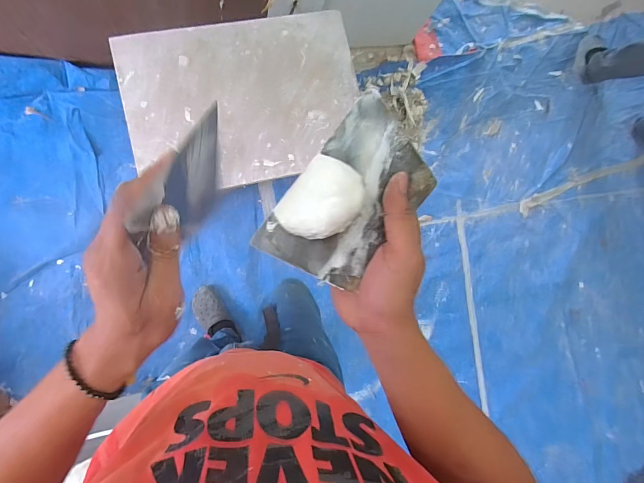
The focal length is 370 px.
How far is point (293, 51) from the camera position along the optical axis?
0.96 m

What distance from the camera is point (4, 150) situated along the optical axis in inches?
48.49

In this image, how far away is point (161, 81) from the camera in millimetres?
892

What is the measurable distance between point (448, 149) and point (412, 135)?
17.2 centimetres

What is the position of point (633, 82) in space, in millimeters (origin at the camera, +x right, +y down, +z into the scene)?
(1411, -727, 1805)

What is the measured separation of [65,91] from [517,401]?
2.15 m

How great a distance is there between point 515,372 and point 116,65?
179.4 centimetres

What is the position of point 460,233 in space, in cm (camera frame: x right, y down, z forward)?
(57.1, -3.3, 158.8)

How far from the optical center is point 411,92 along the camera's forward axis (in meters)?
1.54

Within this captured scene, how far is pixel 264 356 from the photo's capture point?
0.42 metres

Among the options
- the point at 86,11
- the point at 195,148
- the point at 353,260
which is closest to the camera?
the point at 195,148

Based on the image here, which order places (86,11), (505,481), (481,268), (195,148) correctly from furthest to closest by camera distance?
1. (481,268)
2. (86,11)
3. (505,481)
4. (195,148)

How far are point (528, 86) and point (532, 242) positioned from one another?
0.68 metres

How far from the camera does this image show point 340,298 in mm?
323

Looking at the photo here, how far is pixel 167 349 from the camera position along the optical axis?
1295 mm

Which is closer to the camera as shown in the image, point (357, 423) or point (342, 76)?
point (357, 423)

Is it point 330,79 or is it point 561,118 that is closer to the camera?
point 330,79

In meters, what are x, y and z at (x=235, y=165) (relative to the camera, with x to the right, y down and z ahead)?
(-0.223, -0.195, 0.922)

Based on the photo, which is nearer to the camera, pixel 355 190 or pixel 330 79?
pixel 355 190

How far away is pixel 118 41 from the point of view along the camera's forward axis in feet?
2.82

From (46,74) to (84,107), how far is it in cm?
14.8

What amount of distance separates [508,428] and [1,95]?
2.30 metres

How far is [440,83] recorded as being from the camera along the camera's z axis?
5.153ft
